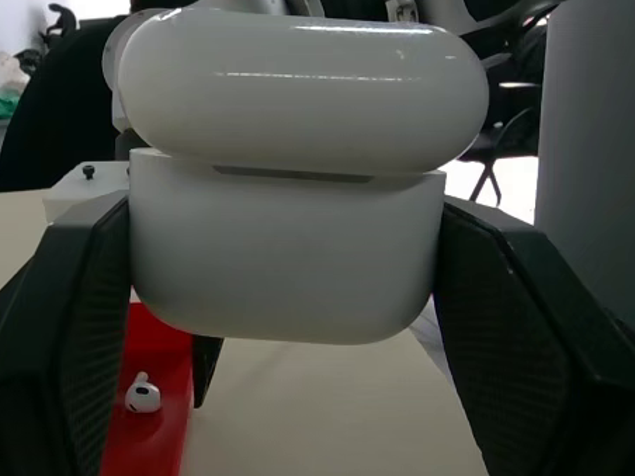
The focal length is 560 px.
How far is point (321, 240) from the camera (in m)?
0.09
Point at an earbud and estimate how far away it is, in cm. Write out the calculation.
Pixel: (141, 398)
Endpoints: (143, 372), (143, 412)
Span in the image = 412 - 372 = 40 px
Actual span ≈ 2.5 cm
Depth = focal length · actual span / span in the image = 560 · 2.5 / 40 = 35.0 cm
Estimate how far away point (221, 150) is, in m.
0.08
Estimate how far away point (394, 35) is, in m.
0.08
